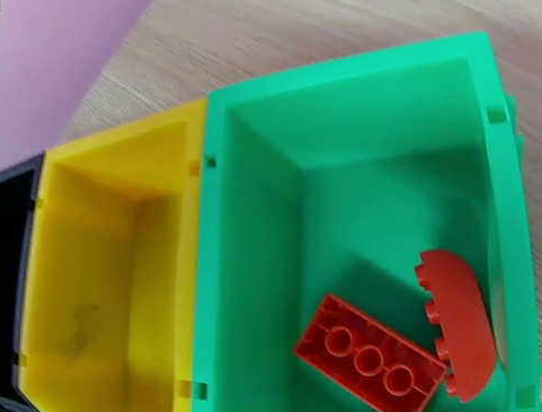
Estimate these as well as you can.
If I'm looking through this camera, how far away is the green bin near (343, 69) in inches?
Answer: 6.8
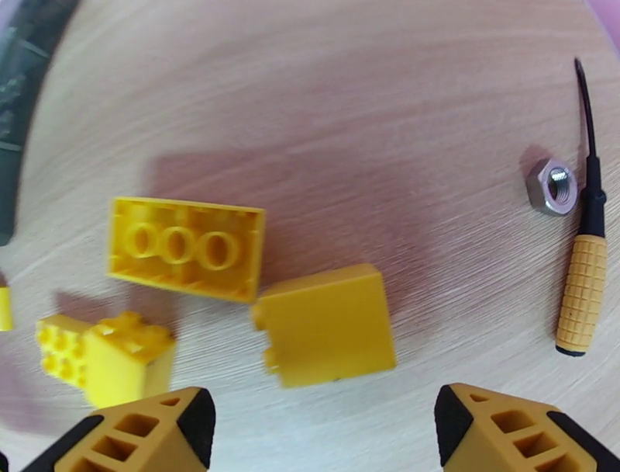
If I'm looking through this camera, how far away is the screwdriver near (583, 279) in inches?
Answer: 4.2
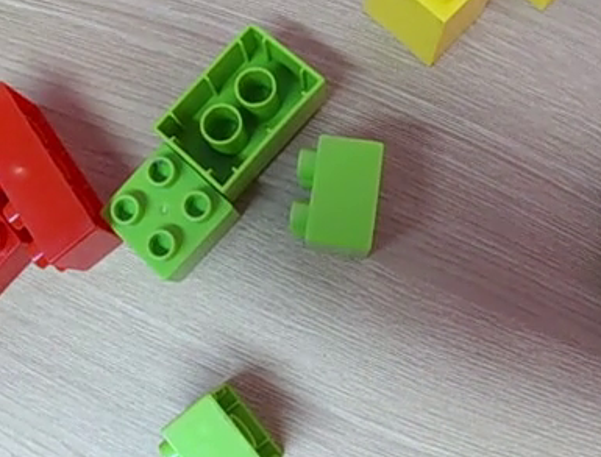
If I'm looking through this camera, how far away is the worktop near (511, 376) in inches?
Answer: 8.2
